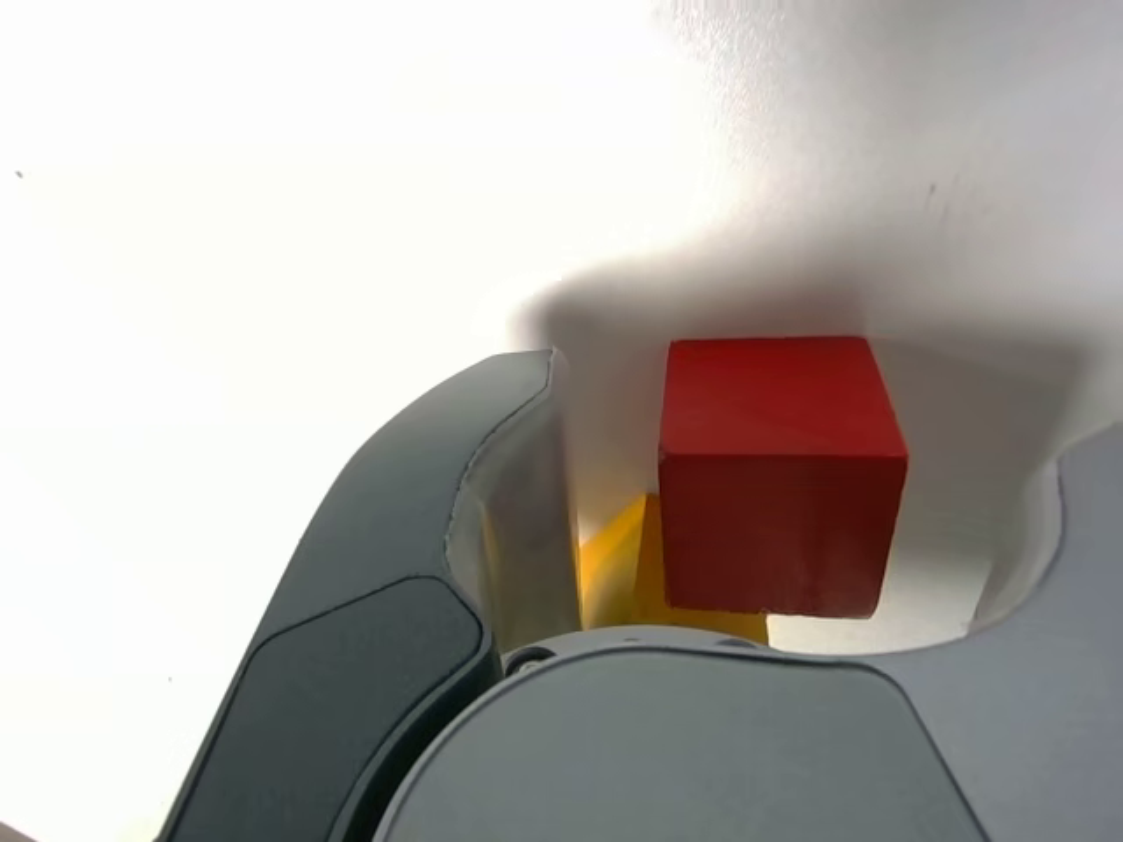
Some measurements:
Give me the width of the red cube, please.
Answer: About 1.5 in.
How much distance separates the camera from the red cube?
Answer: About 4.4 in.
